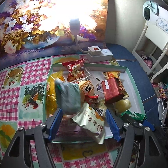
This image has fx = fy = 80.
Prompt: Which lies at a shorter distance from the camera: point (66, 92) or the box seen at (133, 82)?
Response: point (66, 92)

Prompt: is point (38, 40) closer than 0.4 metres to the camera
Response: yes

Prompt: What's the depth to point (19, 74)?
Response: about 0.251 metres

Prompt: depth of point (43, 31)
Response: about 0.238 metres

